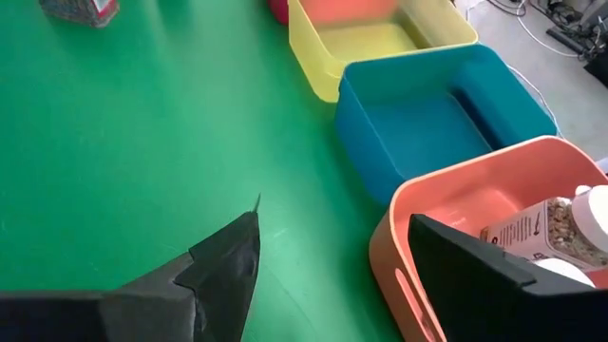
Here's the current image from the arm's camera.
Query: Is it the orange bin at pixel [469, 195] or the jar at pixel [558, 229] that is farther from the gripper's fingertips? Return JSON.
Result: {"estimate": "orange bin"}
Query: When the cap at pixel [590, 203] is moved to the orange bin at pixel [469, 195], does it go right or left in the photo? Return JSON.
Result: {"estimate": "left"}
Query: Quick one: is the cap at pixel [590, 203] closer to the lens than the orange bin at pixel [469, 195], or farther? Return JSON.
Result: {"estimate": "closer"}
